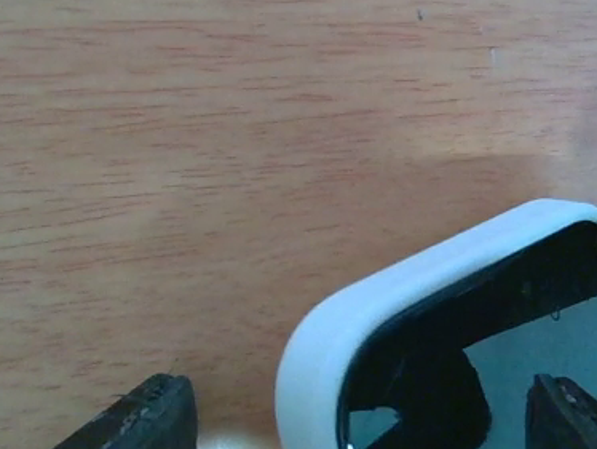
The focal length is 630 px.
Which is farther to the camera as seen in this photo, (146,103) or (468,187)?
(468,187)

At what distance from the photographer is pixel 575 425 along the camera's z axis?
0.077 meters

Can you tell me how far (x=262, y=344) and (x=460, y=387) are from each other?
1.29 inches

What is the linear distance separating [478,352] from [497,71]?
0.050m

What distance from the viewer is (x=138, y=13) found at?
88 mm

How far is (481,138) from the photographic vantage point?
0.112 m

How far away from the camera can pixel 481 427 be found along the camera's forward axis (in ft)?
0.334

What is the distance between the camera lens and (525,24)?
0.362ft

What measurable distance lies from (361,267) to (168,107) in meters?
0.042

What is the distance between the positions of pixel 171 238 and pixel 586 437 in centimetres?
6.2

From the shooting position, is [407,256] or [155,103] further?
[407,256]

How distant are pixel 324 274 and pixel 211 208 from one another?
0.023 m

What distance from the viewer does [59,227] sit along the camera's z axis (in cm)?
9.0

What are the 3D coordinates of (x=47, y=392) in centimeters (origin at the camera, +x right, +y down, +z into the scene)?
(-3.6, 2.4, 9.4)

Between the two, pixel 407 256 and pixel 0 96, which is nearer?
pixel 0 96

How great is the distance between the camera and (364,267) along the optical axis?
4.27 inches

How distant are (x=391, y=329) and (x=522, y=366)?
0.091ft

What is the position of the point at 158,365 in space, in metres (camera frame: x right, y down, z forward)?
(-0.021, 0.021, 0.099)

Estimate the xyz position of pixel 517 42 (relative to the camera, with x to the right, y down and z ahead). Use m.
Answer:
(0.041, -0.034, 0.111)

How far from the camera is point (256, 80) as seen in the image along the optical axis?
9.5cm

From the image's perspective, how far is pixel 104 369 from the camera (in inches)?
3.79
